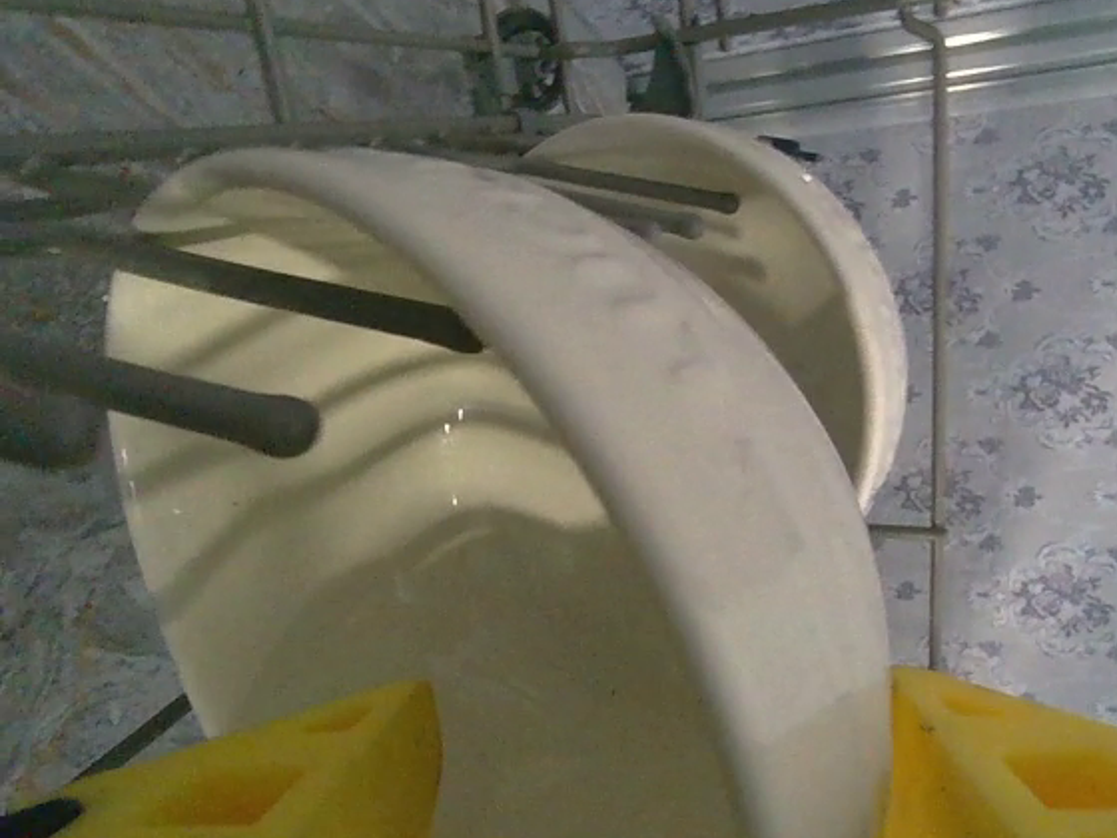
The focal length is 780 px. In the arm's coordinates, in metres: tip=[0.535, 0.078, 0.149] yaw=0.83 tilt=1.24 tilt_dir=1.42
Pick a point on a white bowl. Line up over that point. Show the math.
White bowl: at (507, 595)
Going straight down, the gripper lands at: (202, 669)
Gap right in the picture ≈ 0.032 m
Gap up in the picture ≈ 0.009 m
Picture right, in the arm's axes = (cos(yaw), sin(yaw)) = (cos(0.83), sin(0.83)) = (0.675, 0.738)
Picture up, in the arm's axes = (-sin(yaw), cos(yaw)) = (-0.738, 0.675)
Move = gap right × picture right + gap up × picture up = 0.032 × (0.675, 0.738) + 0.009 × (-0.738, 0.675) = (0.015, 0.030) m
New position = tip + move = (0.535, 0.078) + (0.015, 0.030) = (0.550, 0.108) m
Length of the move = √(0.015² + 0.030²) = 0.034 m
Lined up to begin with (within 0.02 m)? 0.034 ≥ 0.02, so no
